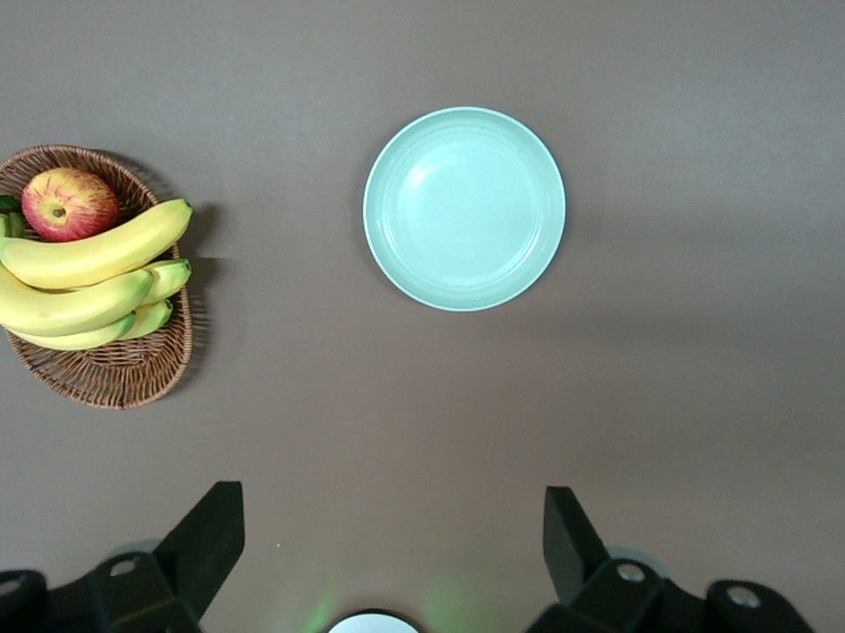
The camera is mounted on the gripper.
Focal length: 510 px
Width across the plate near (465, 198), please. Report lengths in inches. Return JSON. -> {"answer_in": 7.8}
